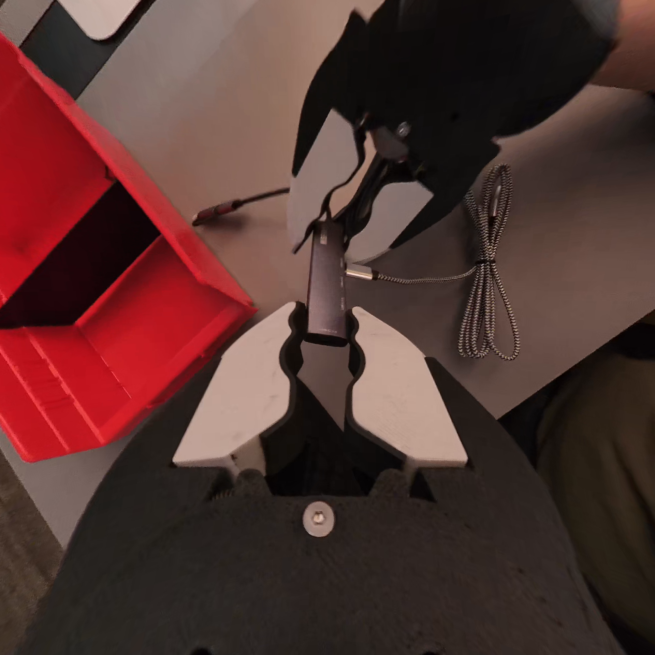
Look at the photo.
How far is the spot at (x=276, y=408) from me, looking through this camera? 0.075 meters
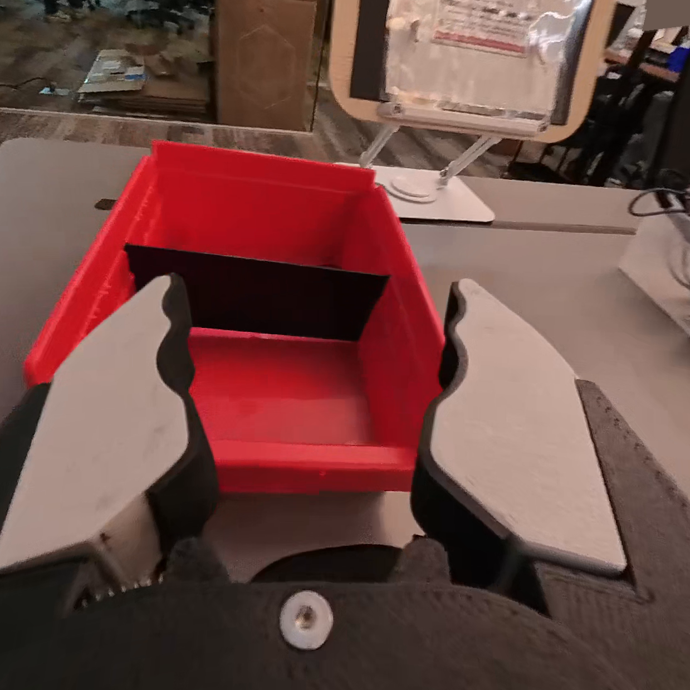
How far is the spot at (x=257, y=223) from me, looking through this camera? 0.447 meters
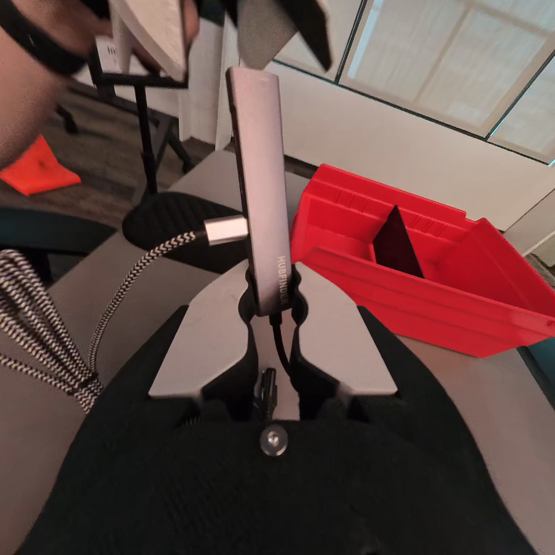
How far is the spot at (x=501, y=328) from me, looking through this camera? 0.246 meters
